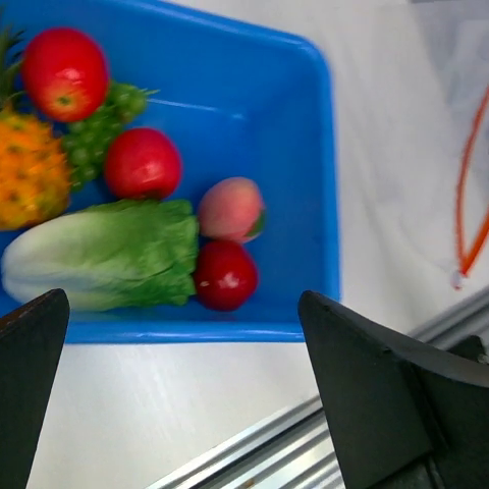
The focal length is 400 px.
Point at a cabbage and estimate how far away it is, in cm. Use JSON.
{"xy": [122, 254], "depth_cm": 34.0}
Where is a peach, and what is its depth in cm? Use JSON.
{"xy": [231, 208], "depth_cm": 41.2}
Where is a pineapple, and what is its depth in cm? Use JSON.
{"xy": [7, 167], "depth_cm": 31.6}
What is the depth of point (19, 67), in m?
0.35
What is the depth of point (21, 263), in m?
0.34
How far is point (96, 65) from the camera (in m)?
0.36
